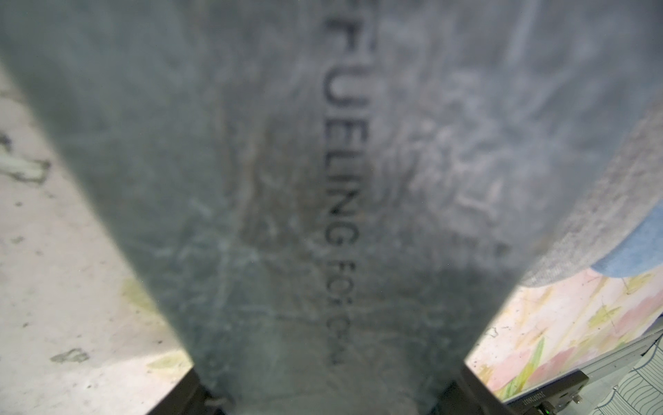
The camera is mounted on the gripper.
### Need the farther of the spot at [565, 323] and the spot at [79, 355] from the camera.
the spot at [565, 323]

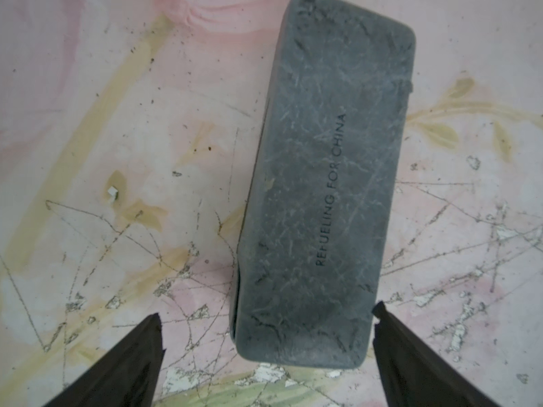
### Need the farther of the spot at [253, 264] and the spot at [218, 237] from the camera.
the spot at [218, 237]

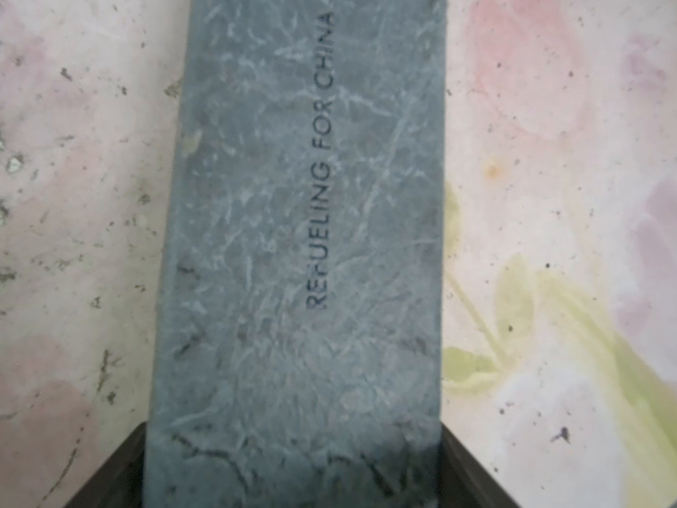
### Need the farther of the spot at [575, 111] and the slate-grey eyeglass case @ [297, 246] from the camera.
the spot at [575, 111]

